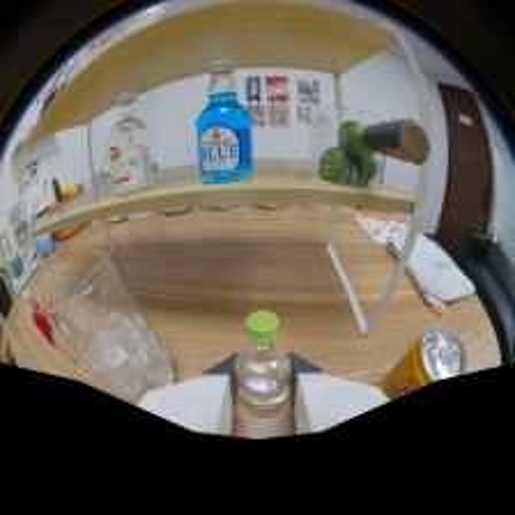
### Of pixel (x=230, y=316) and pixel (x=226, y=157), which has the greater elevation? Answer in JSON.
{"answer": "pixel (x=226, y=157)"}

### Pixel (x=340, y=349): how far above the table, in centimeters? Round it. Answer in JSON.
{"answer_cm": 0}

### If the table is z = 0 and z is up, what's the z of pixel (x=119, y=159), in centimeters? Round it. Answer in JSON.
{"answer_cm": 19}

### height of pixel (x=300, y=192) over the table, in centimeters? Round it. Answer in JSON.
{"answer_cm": 16}

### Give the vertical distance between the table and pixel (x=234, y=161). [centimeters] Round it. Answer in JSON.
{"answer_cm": 17}

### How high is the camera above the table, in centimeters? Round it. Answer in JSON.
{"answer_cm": 19}

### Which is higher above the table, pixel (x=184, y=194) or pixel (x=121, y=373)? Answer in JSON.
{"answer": "pixel (x=184, y=194)"}

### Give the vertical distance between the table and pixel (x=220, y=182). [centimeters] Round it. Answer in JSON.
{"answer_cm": 16}

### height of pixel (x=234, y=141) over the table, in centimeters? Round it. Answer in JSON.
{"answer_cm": 19}

